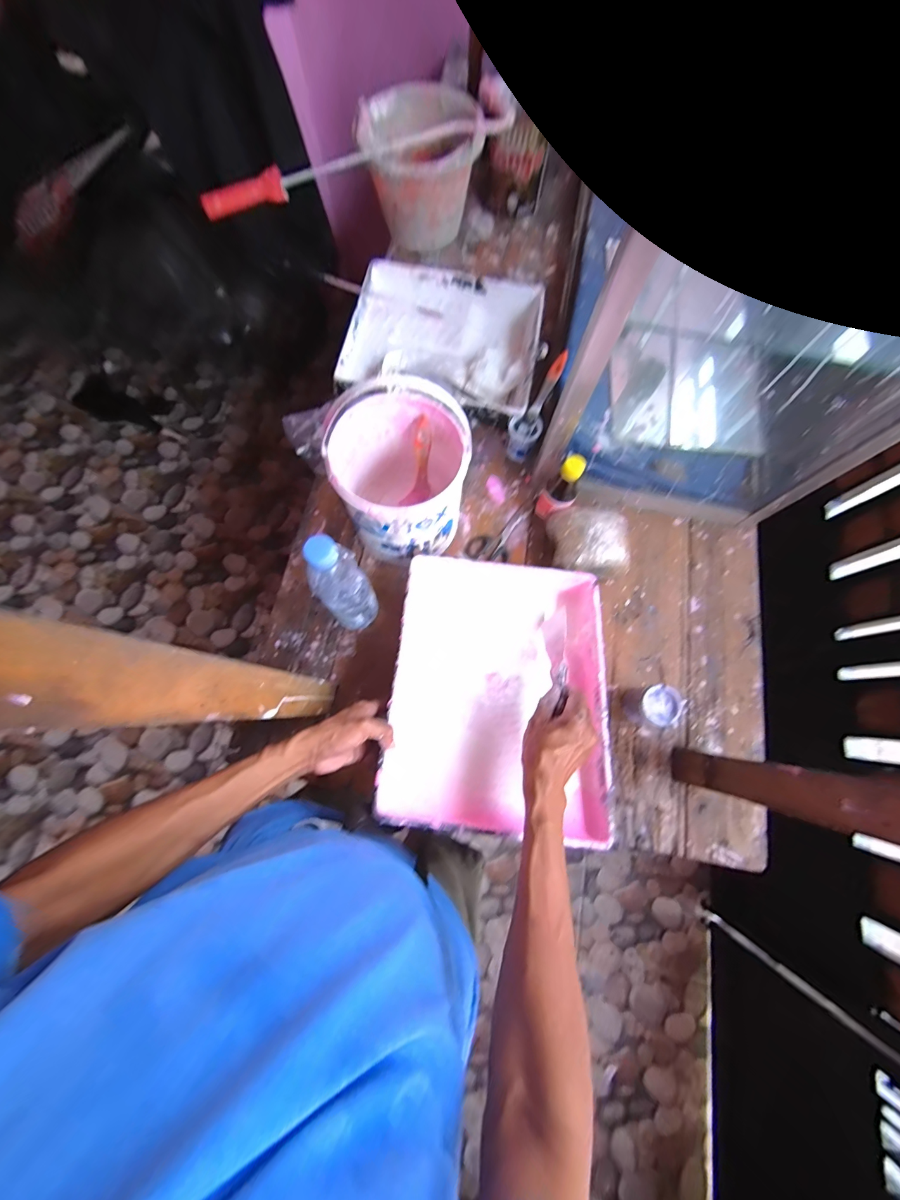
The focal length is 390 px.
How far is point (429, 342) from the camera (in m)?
0.720
